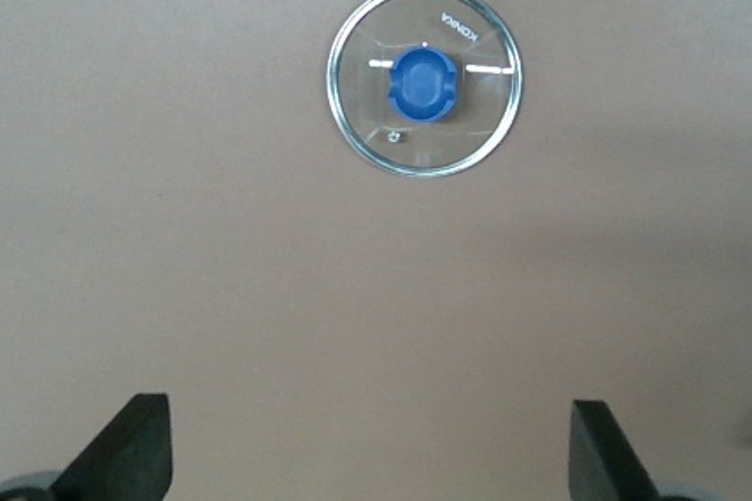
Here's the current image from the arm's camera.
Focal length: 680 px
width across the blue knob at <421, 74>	5.1cm.
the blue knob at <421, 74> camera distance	54.8cm.
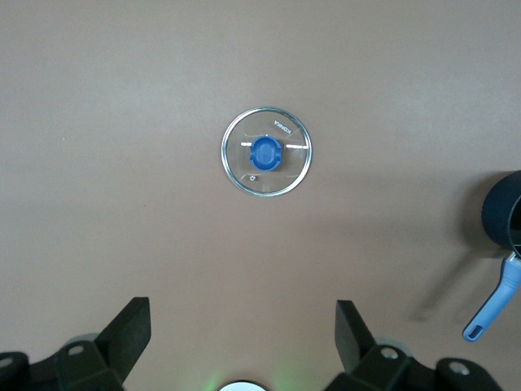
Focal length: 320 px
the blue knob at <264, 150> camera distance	55.1cm.
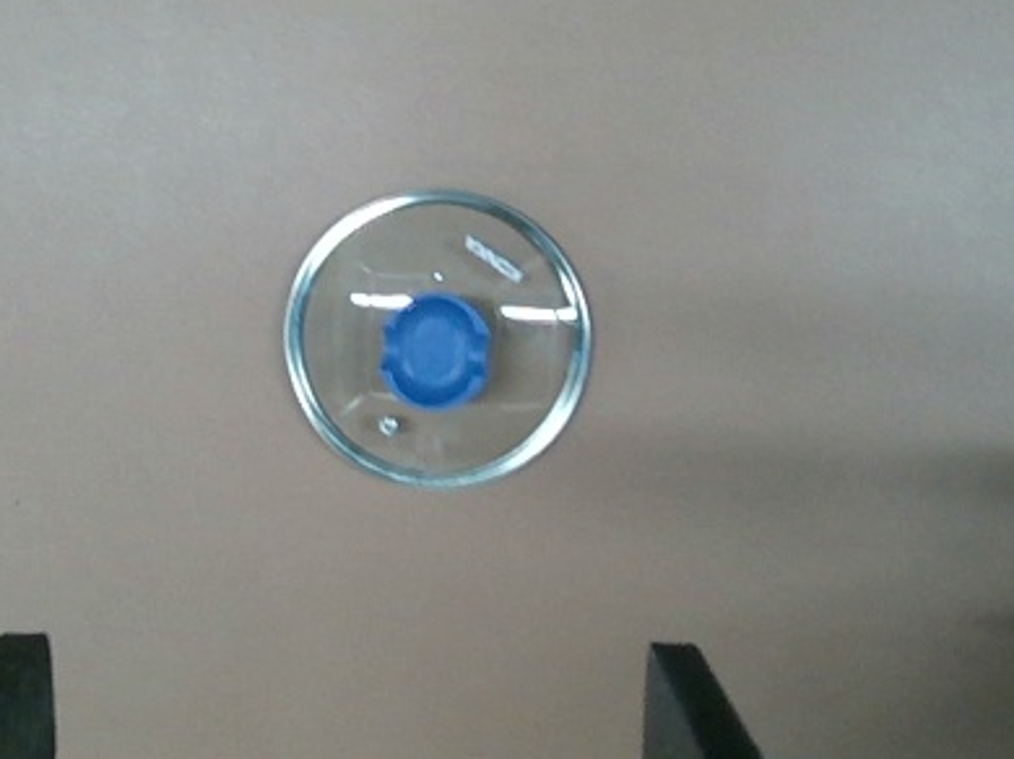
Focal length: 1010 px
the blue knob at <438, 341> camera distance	51.9cm.
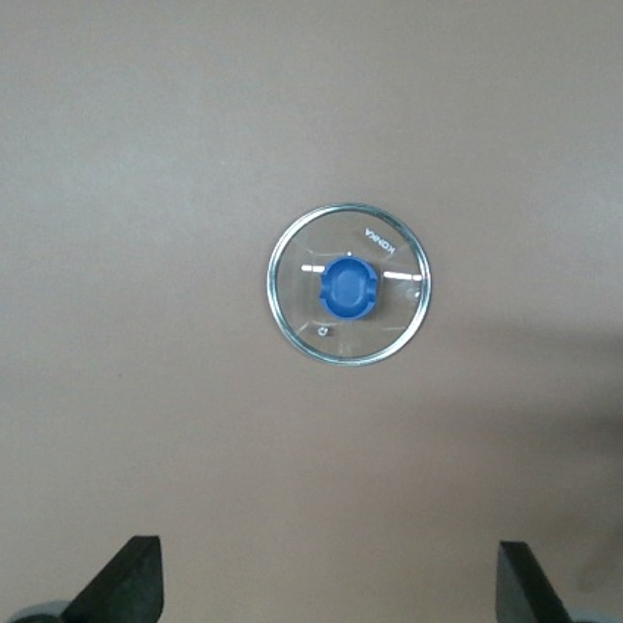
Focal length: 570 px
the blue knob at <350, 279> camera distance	54.8cm.
